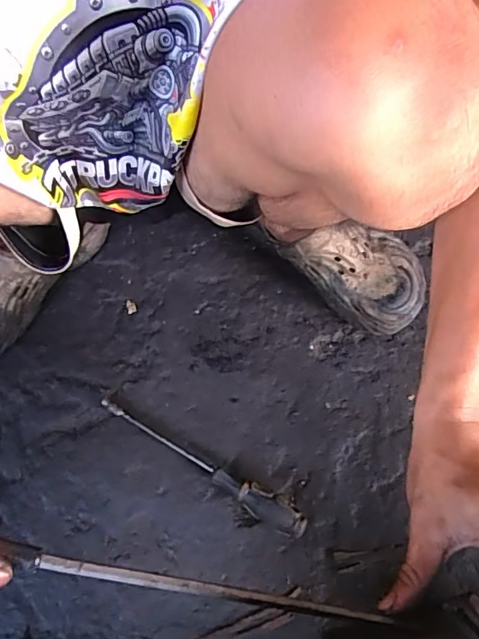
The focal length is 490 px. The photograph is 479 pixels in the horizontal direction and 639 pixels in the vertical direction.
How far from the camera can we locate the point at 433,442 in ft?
0.997

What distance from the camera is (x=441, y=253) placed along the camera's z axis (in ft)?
1.149

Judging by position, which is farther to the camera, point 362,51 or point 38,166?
point 38,166

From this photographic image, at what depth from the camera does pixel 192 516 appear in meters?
0.514

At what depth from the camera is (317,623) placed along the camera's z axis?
0.474 metres

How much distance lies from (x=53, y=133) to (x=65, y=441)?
0.337m

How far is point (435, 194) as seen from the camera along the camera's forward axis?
218mm

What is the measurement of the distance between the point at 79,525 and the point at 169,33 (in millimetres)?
459

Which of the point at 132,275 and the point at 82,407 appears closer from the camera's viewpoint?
the point at 82,407

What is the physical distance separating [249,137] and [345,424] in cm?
39.4

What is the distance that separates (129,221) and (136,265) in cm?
6.6

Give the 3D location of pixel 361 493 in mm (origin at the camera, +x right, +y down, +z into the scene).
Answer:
(129, 185, 519)

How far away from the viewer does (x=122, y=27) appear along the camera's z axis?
30.2 centimetres

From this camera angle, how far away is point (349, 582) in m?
0.485

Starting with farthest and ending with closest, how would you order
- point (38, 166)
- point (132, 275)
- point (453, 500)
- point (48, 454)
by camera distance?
point (132, 275) → point (48, 454) → point (38, 166) → point (453, 500)

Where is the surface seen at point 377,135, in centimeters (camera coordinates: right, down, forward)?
(5.3, -7.1, 18.9)

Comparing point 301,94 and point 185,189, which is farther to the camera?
point 185,189

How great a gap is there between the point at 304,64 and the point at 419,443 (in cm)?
23.2

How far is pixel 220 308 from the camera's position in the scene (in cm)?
60.9

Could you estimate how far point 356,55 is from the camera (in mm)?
179

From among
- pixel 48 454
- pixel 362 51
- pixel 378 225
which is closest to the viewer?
pixel 362 51

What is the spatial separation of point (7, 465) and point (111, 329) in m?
0.189

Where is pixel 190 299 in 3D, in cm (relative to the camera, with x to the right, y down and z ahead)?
(-6.2, -2.6, 61.5)
